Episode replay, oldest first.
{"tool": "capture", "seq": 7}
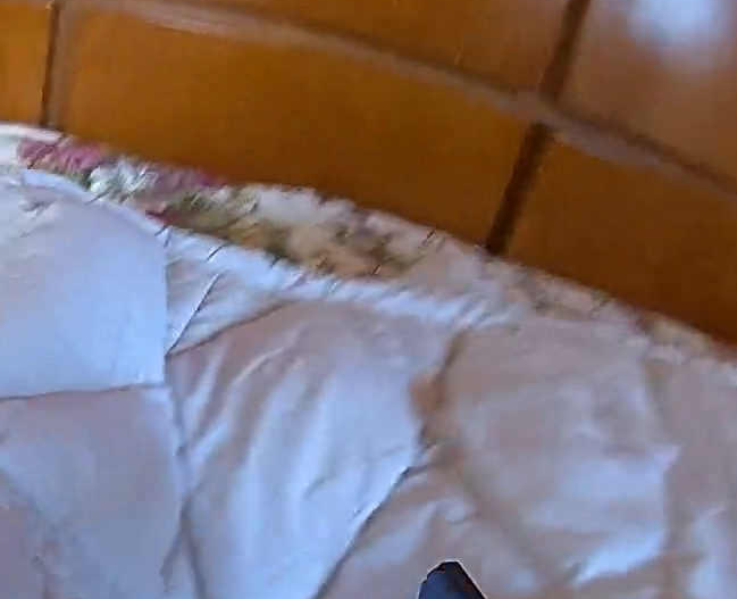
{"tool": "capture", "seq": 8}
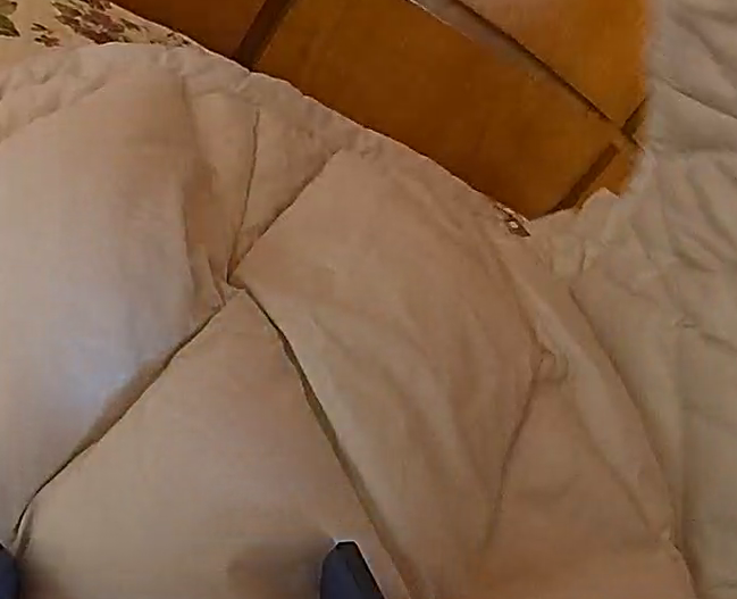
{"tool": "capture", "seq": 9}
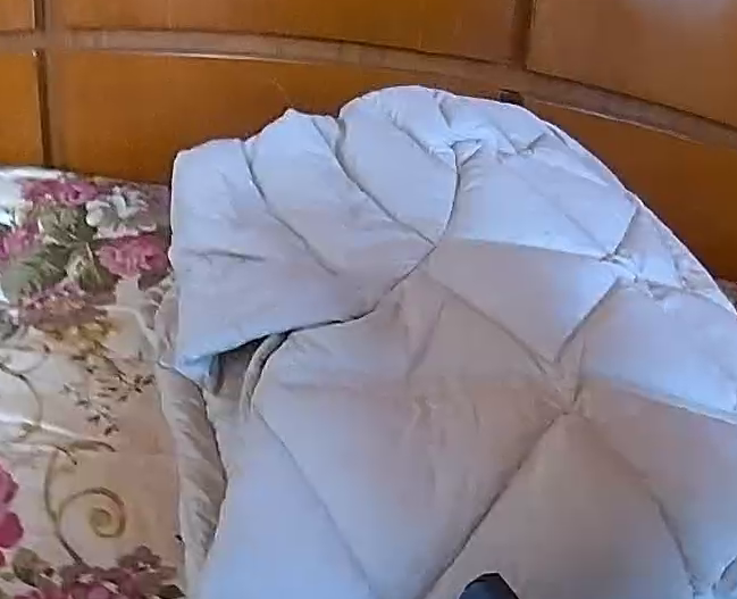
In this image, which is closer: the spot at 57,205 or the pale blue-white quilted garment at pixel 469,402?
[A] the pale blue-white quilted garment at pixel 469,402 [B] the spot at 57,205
A
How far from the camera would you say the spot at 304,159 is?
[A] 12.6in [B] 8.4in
A
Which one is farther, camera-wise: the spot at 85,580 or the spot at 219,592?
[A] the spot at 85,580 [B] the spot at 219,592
A
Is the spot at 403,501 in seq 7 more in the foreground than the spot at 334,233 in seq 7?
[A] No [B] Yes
B
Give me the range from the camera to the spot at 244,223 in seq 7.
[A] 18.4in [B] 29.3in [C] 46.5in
A
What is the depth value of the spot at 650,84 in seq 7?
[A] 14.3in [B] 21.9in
B
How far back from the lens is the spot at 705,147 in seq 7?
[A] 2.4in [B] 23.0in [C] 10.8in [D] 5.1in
B
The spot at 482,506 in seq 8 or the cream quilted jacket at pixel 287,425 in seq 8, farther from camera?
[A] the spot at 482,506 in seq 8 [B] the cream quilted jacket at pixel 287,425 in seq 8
A
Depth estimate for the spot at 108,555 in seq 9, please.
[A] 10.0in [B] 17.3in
A
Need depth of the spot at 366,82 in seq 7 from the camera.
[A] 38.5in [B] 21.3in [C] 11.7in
B
